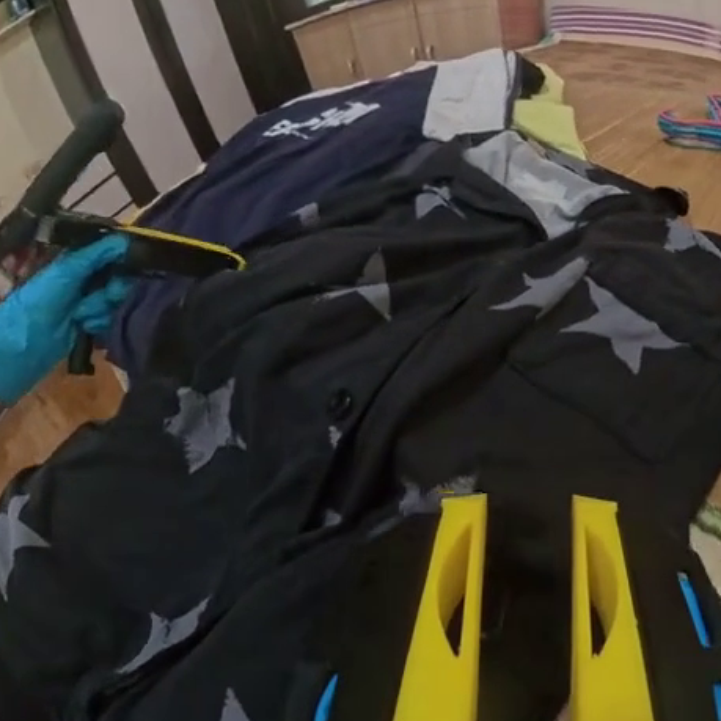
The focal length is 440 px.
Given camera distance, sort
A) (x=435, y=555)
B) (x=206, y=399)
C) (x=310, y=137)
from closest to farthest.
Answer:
(x=435, y=555), (x=206, y=399), (x=310, y=137)

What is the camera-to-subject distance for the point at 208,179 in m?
0.65

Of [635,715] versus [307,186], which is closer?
[635,715]

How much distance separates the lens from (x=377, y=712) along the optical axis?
5.5 cm

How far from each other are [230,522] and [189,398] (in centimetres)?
12.0

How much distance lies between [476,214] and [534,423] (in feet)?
0.70

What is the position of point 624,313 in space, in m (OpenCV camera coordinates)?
(0.148, -0.036, 0.230)

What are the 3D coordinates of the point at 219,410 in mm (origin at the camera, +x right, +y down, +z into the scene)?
(-98, 30, 308)

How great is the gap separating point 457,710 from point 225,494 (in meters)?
0.23

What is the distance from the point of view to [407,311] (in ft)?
0.95

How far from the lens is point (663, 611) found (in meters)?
0.06

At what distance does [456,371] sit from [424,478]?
6.2 centimetres

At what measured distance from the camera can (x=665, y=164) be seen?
0.46 metres

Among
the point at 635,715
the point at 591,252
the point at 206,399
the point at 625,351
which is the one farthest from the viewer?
the point at 206,399

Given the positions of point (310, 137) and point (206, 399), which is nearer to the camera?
point (206, 399)

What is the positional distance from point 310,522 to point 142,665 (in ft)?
0.41

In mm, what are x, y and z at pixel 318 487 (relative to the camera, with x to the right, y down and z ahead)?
(-24, 63, 226)

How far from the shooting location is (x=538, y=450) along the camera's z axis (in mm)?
193

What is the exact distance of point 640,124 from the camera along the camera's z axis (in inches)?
23.33

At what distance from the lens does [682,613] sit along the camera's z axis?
0.182 ft

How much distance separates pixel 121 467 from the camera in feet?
0.97

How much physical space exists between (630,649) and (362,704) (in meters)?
0.05

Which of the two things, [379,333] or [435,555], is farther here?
[379,333]
